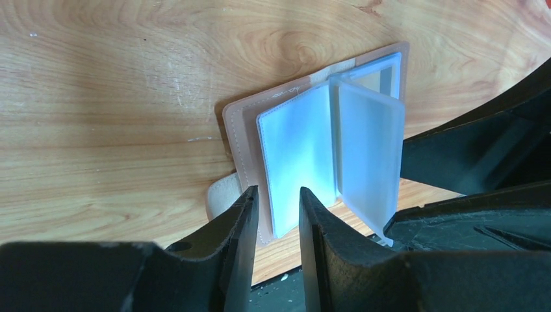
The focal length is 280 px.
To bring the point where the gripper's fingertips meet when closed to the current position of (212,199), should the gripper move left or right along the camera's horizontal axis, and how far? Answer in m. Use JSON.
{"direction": "left", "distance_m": 0.038}

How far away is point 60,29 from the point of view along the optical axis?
3.92 inches

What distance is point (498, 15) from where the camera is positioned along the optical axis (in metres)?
0.300

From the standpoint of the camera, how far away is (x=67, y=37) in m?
0.101

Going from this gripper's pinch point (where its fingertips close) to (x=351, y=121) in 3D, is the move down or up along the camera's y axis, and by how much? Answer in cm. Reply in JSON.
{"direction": "up", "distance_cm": 4.0}

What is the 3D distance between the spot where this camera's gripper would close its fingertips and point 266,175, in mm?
26

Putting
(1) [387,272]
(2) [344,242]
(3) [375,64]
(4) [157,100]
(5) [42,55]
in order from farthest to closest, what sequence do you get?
(3) [375,64]
(4) [157,100]
(5) [42,55]
(2) [344,242]
(1) [387,272]

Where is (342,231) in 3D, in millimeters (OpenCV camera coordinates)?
(19, 23, 88)

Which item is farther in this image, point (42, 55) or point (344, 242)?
point (42, 55)

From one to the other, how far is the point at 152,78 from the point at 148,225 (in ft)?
0.244

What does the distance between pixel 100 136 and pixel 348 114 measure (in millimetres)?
132

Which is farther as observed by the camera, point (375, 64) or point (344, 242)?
point (375, 64)

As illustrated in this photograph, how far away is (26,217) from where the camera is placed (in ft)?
0.368

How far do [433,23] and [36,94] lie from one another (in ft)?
0.890

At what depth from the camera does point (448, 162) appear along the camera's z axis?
0.162 meters

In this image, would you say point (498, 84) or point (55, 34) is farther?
point (498, 84)

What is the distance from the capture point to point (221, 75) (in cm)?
14.1

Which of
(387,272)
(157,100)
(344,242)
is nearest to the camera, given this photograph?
(387,272)

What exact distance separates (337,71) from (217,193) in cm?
10.9

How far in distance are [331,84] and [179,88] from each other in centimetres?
9.4

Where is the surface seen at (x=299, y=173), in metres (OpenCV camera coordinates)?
(0.013, 0.010, 0.188)

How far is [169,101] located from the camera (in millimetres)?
130

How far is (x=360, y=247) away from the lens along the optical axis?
2.90 inches

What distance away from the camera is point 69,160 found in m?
0.114

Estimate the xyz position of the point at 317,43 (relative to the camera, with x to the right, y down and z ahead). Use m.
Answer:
(0.022, -0.070, 0.170)

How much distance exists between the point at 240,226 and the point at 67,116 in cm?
8.2

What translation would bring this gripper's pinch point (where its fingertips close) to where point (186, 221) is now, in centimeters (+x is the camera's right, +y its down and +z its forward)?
(-5.1, 1.8, 0.8)
